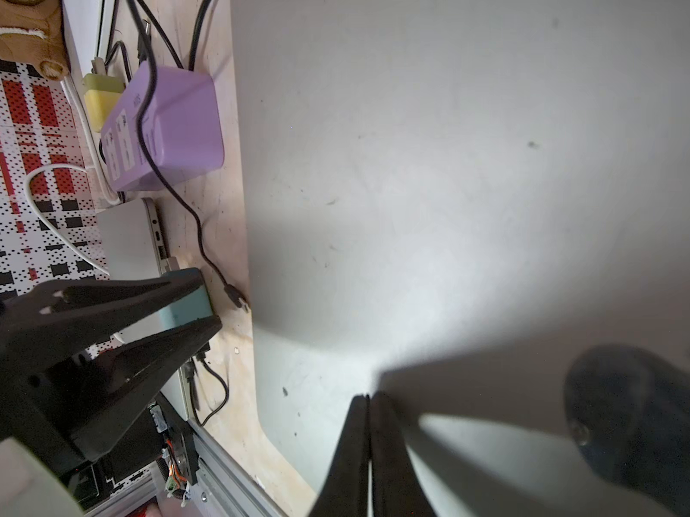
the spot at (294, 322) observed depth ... 12.7cm
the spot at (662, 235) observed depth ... 4.4cm
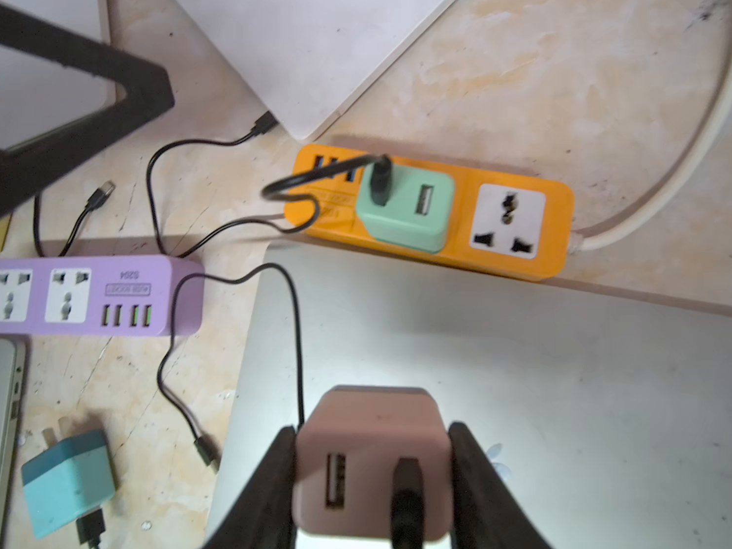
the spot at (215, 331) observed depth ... 23.4cm
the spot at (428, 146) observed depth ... 22.0cm
